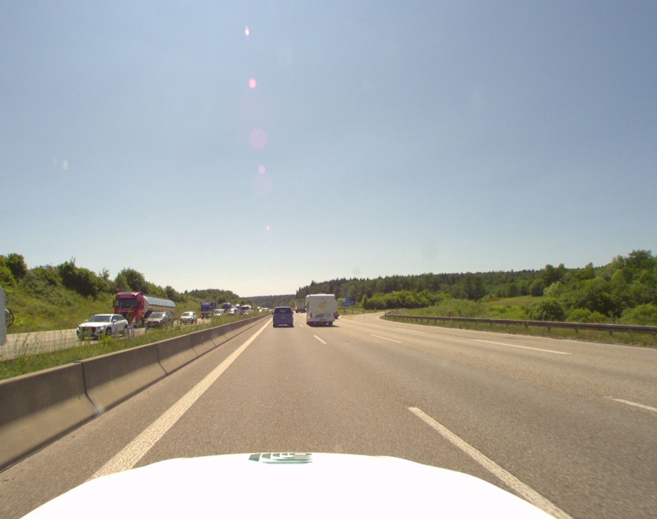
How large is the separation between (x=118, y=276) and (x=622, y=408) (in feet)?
262

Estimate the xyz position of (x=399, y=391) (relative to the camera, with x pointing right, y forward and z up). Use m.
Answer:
(1.23, 6.93, -2.35)

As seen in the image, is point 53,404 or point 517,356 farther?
point 517,356

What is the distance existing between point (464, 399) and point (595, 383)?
3.47m

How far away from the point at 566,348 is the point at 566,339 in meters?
5.21

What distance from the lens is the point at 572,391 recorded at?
737 cm

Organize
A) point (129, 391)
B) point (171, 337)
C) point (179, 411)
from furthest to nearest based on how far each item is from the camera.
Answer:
point (171, 337) → point (129, 391) → point (179, 411)

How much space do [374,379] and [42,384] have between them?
6110 millimetres

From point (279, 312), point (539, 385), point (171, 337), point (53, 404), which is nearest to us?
point (53, 404)

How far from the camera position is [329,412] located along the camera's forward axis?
549 cm

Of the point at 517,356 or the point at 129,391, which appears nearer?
the point at 129,391

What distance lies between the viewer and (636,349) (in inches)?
596

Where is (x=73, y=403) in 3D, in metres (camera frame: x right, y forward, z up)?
(-3.53, 4.72, -1.95)

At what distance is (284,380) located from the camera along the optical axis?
26.4 feet

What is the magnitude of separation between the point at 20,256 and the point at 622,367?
58.9 metres

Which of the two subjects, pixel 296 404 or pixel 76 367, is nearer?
pixel 76 367

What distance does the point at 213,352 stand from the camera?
538 inches

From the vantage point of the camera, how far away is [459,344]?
16444 mm

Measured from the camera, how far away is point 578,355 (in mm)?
12973

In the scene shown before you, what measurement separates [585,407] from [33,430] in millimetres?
7562

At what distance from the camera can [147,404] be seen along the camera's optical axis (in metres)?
5.74

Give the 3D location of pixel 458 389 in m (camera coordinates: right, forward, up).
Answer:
(2.39, 7.43, -2.43)

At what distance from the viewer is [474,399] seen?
6525mm
